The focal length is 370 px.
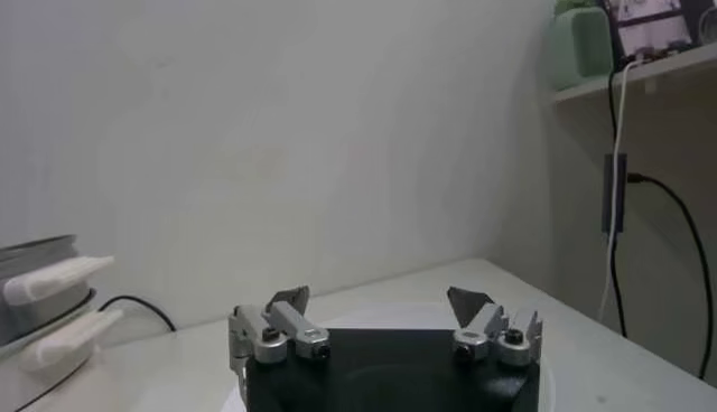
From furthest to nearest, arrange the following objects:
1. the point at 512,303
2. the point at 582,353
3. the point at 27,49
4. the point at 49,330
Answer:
the point at 27,49, the point at 512,303, the point at 582,353, the point at 49,330

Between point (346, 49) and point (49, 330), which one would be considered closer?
point (49, 330)

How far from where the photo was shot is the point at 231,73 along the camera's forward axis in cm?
60.2

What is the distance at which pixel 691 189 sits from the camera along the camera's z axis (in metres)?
0.76

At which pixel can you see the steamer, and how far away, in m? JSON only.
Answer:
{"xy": [35, 293], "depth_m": 0.303}

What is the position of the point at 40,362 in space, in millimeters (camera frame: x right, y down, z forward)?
(-270, 130, 306)

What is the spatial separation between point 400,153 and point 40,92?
0.58 m

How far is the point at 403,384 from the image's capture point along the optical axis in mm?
127

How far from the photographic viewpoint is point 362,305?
1.986 ft

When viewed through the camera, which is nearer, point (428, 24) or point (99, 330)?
point (99, 330)

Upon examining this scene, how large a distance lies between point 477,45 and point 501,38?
1.97 inches

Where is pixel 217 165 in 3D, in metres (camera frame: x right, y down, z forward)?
(-0.250, -0.073, 0.632)

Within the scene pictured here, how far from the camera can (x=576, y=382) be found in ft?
1.10

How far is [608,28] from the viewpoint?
0.67 m

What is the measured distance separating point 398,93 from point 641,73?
1.185ft

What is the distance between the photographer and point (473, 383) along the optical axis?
0.420 ft

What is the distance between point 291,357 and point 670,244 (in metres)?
0.96

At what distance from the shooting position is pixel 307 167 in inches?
25.24
